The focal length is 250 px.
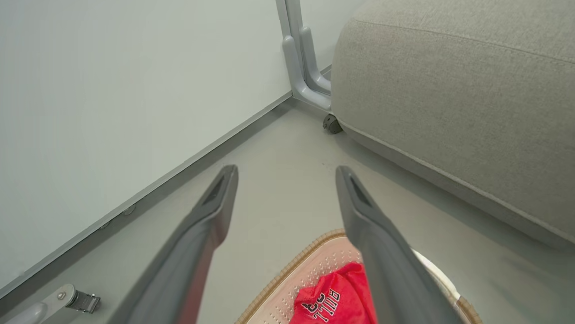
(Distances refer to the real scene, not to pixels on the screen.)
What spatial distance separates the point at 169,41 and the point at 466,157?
57.8 cm

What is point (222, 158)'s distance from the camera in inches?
28.64

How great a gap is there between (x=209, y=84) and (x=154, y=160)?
227mm

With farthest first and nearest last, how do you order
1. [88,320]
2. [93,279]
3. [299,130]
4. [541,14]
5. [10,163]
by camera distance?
1. [299,130]
2. [93,279]
3. [88,320]
4. [10,163]
5. [541,14]

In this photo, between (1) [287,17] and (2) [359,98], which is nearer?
(2) [359,98]

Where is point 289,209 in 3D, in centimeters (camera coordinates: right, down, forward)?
(0.5, 11.1, 57.2)

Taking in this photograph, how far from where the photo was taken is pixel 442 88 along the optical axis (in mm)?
354

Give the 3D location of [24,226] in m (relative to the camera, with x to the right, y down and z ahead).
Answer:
(-0.528, 0.130, 0.448)

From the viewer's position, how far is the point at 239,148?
748 mm

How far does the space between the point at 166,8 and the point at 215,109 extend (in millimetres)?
242

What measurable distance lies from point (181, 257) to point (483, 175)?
0.46 m

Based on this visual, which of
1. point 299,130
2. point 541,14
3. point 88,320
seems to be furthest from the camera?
point 299,130

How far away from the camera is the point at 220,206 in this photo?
0.08 meters

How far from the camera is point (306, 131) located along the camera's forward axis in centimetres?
74.7

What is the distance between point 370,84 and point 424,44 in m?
0.10

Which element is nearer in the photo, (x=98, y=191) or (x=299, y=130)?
(x=98, y=191)

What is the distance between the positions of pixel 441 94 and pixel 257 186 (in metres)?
0.44

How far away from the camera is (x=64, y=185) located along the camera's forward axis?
18.46 inches

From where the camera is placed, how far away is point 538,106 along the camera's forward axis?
0.927ft

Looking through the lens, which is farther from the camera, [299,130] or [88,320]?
[299,130]

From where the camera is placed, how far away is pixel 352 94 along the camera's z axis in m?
0.49

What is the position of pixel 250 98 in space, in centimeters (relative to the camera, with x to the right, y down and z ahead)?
(-10.5, -18.0, 68.4)

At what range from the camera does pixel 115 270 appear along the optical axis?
54.0 centimetres
